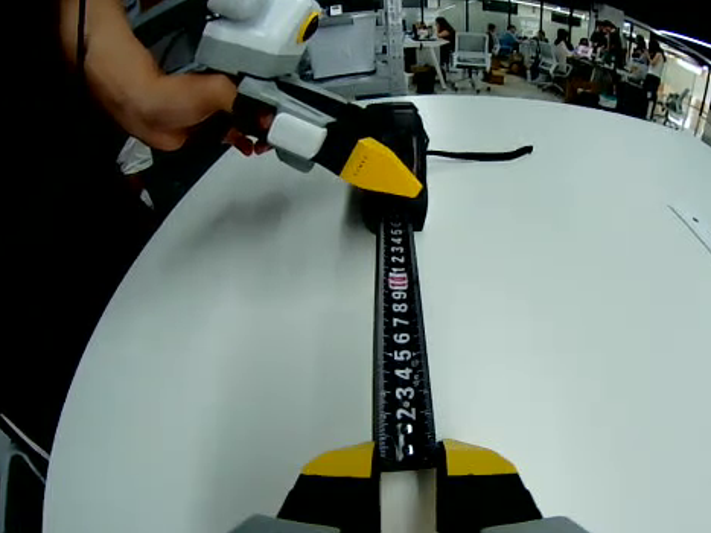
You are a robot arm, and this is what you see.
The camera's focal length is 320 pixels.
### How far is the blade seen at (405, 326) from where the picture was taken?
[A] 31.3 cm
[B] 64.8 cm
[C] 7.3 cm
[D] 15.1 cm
[D]

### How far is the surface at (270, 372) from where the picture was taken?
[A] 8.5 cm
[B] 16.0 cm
[B]

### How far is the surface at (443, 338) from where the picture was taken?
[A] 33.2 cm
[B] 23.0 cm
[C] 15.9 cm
[C]

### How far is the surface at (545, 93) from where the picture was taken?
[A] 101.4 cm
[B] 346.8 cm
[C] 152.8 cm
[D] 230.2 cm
[B]

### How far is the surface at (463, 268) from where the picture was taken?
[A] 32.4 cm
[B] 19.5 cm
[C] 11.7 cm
[B]

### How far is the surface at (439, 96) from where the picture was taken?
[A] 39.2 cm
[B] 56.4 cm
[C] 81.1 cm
[B]

